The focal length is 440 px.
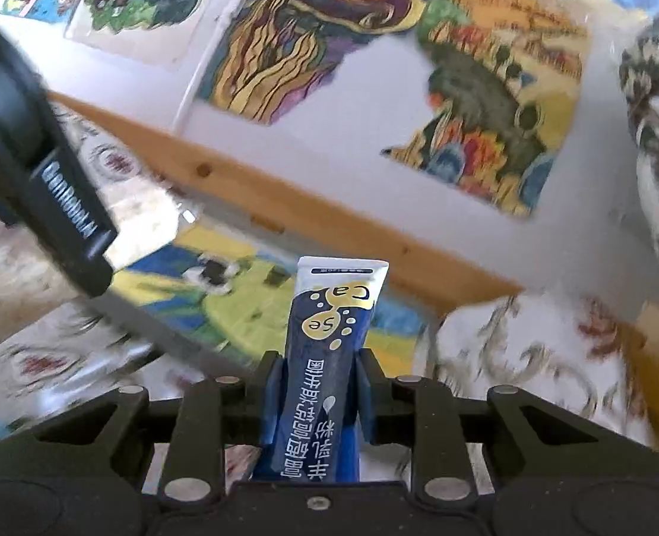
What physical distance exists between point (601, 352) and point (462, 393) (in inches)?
5.29

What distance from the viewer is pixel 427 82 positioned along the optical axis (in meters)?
0.576

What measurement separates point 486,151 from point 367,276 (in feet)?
1.601

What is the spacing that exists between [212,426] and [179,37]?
675mm

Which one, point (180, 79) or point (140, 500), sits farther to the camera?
point (180, 79)

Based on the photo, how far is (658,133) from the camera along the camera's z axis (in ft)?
1.244

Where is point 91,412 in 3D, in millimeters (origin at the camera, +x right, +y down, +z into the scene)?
(-46, 28, 74)

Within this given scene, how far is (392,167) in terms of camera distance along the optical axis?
601mm

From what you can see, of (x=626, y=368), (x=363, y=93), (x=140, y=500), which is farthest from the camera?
(x=363, y=93)

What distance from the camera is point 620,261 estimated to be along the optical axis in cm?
58.5

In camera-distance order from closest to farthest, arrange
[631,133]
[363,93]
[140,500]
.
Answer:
[140,500], [631,133], [363,93]

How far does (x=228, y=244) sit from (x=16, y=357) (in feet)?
1.015

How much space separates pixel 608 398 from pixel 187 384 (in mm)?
323

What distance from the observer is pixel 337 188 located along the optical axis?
0.612 m

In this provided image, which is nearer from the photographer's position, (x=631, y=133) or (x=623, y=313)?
(x=631, y=133)

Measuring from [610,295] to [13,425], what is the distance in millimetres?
744

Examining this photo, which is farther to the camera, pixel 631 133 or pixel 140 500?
pixel 631 133

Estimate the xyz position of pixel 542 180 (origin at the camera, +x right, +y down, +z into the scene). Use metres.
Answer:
(0.309, -0.124, 0.582)

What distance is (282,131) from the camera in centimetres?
60.6

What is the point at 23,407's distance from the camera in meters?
0.229

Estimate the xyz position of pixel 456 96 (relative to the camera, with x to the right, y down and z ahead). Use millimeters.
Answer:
(180, -239, 575)

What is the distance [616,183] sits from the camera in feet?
1.867

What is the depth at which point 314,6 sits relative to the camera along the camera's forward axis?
57.0cm
